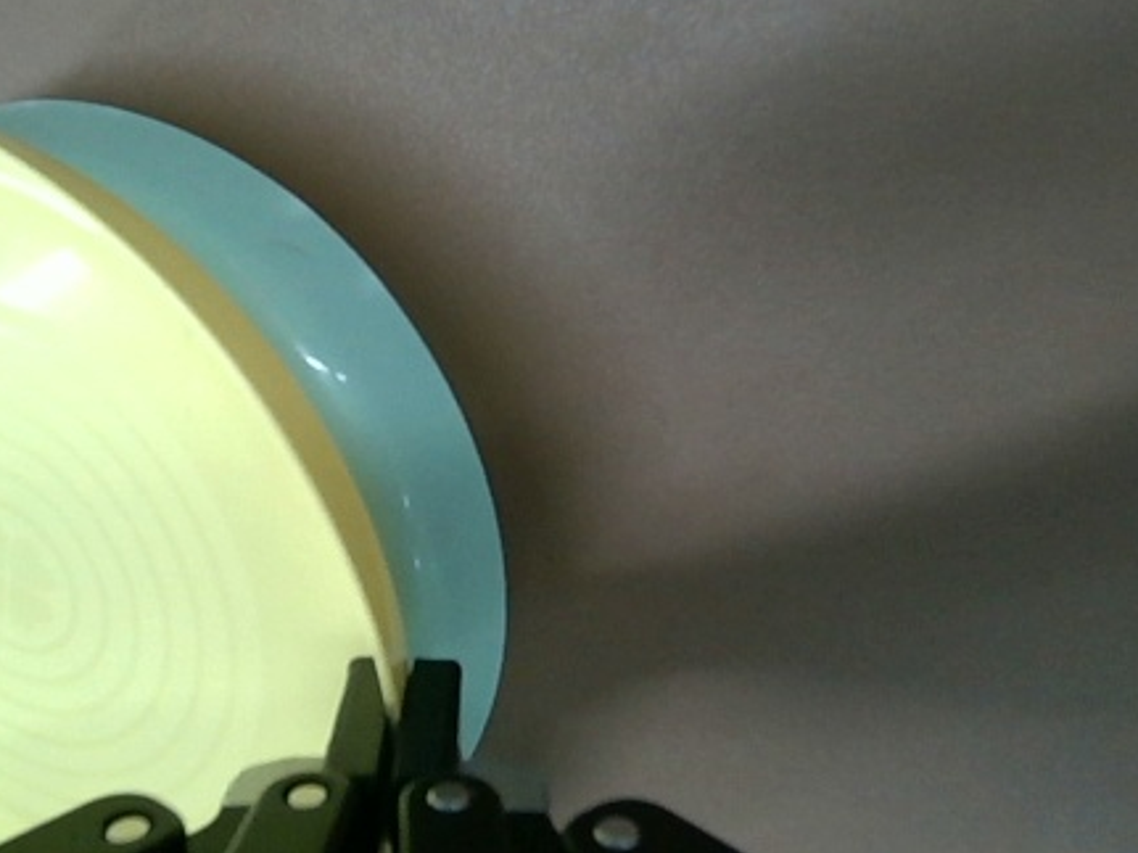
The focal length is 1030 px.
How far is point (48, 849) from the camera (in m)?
0.107
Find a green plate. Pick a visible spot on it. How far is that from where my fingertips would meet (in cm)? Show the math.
Where the fingertips would meet: pixel (412, 724), depth ≈ 16.4 cm
Green plate: pixel (394, 429), depth ≈ 17.6 cm
Ahead = object depth - fingertip depth = 17.6 - 16.4 = 1.2 cm
Right of the fingertips ≈ -0.4 cm
Down from the fingertips ≈ -4.7 cm
Straight-line distance = √(ahead² + right² + down²) = √(1.2² + (-0.4)² + (-4.7)²) = 4.9 cm
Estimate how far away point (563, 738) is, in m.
0.196
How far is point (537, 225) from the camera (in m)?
0.168
